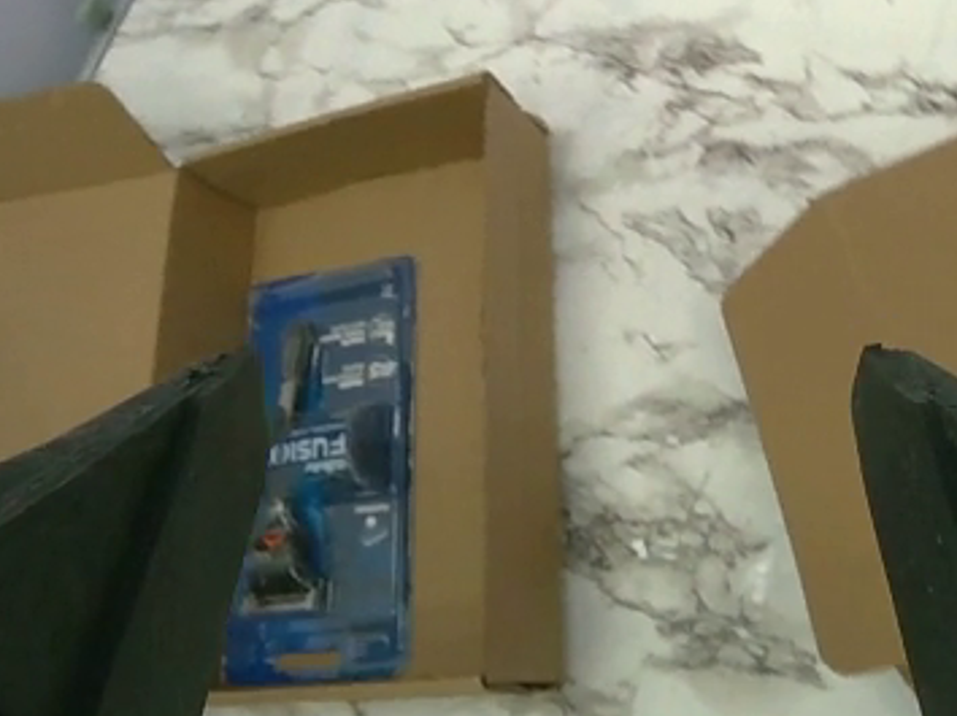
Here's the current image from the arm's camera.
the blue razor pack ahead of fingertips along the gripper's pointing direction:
10.7 cm
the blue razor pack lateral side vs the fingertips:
left
